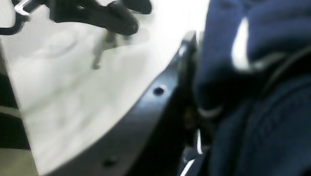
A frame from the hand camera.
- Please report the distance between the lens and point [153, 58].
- 35.7 cm
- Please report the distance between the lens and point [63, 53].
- 45.9 cm
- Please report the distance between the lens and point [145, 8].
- 37.9 cm
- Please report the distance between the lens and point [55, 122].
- 41.9 cm
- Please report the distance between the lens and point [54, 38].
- 48.5 cm
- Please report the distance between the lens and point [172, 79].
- 9.3 cm
